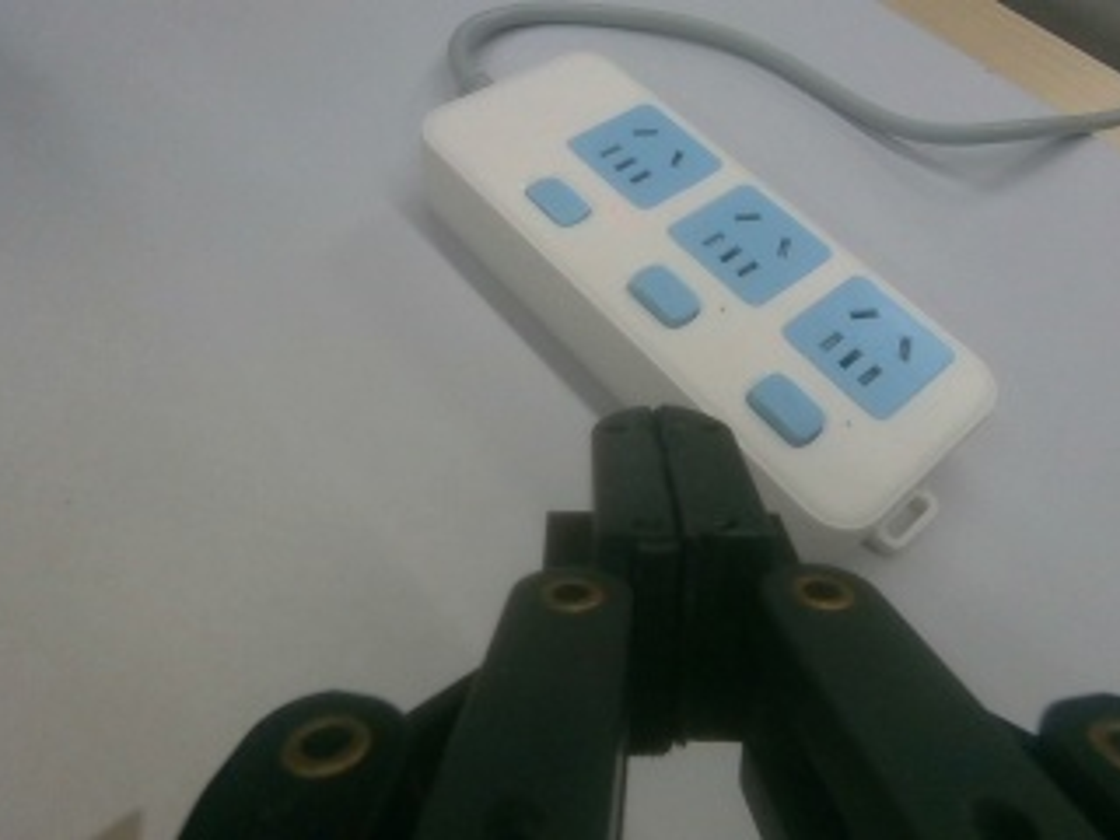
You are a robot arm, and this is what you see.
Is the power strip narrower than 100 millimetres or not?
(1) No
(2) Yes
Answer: (2)
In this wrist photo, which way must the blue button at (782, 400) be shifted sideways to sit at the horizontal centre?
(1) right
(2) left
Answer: (2)
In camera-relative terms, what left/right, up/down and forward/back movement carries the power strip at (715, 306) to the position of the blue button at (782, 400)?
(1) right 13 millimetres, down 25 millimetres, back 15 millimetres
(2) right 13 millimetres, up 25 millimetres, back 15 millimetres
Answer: (1)
